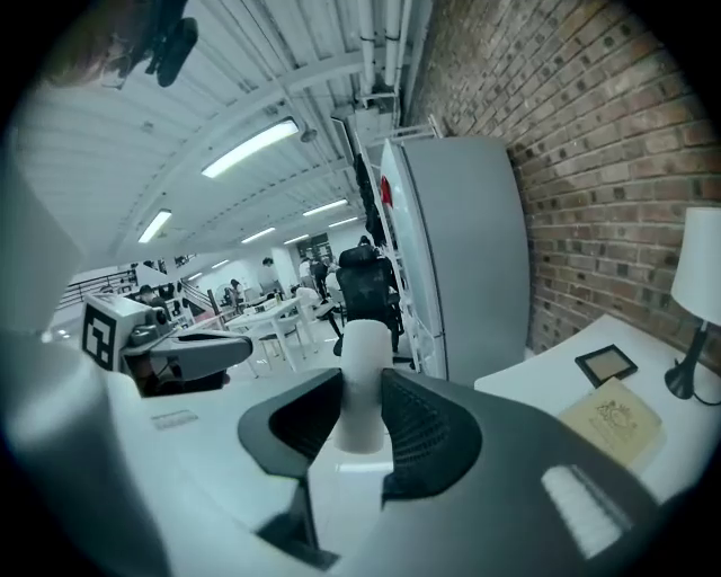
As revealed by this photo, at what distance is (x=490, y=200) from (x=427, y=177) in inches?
11.10

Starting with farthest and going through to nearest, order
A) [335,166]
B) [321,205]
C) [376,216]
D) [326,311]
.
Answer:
[321,205]
[335,166]
[326,311]
[376,216]

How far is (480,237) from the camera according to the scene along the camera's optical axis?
1.934 feet

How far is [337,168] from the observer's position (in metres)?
2.686

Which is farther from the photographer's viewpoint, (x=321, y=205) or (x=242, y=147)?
(x=321, y=205)

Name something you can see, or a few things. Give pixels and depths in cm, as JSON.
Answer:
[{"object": "small white cylinder", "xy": [363, 338], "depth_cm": 11.3}]

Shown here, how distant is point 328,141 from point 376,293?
7.803ft

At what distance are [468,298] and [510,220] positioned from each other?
39.0cm

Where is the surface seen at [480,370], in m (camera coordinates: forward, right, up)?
(0.724, 0.612, -0.437)

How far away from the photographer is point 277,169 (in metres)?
2.366

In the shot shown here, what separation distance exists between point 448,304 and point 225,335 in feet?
2.365

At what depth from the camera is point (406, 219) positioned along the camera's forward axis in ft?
2.183

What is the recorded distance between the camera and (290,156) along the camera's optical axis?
7.015 ft

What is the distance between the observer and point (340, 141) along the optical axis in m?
1.824

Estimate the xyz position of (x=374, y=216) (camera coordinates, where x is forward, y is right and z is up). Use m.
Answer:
(1.128, 0.084, 0.481)

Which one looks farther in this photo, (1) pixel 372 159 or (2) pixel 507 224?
(1) pixel 372 159

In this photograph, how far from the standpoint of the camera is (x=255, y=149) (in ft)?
4.265

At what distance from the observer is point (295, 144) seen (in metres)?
1.920
